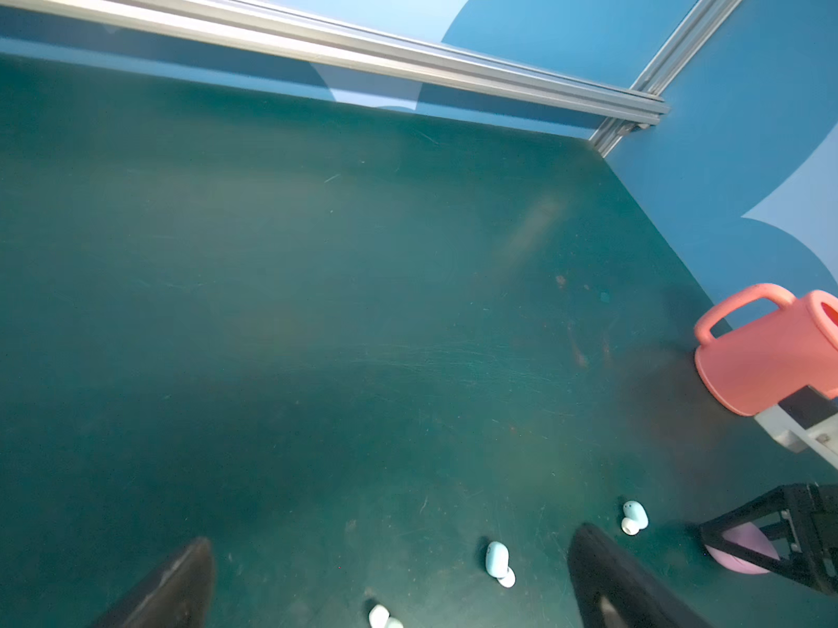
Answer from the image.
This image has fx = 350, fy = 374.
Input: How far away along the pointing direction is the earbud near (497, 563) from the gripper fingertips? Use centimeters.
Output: 9.5 cm.
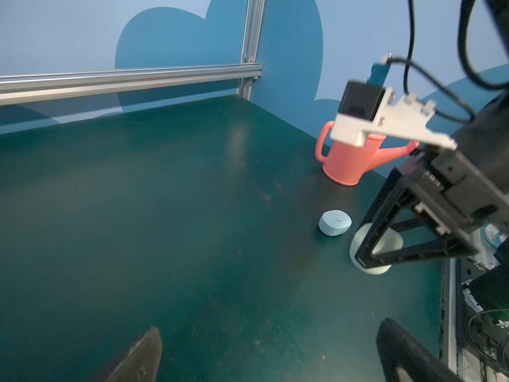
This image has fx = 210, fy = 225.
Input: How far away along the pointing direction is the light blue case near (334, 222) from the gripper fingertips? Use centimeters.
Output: 25.0 cm.
